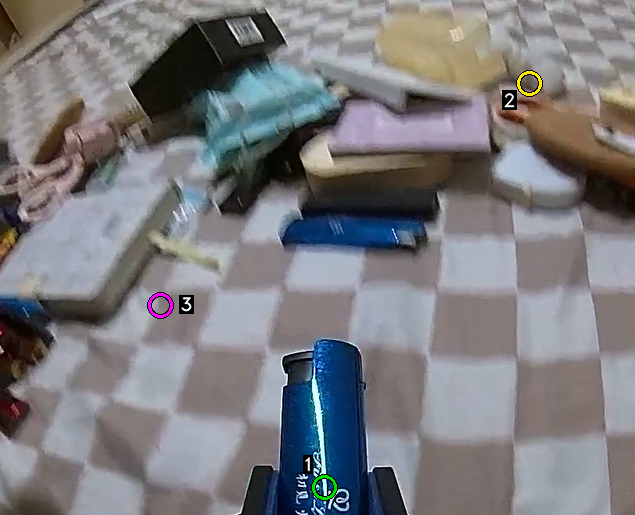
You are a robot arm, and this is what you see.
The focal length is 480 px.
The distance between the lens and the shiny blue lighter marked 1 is 10.4 cm.
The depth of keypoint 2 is 34.2 cm.
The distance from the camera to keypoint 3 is 26.7 cm.
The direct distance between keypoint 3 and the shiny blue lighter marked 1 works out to 18.9 cm.
